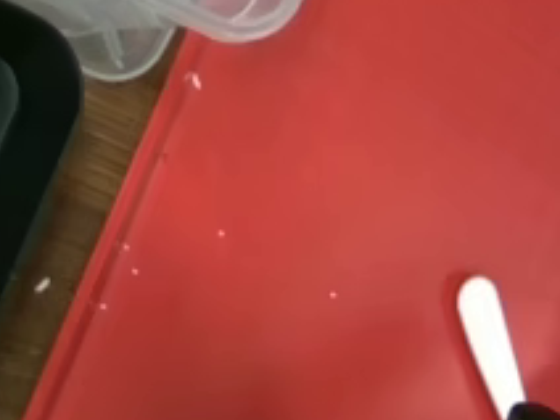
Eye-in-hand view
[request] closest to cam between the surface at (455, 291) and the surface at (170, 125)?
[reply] The surface at (170, 125).
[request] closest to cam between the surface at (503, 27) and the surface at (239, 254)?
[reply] The surface at (239, 254).
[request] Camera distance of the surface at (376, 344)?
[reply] 38.9 centimeters.
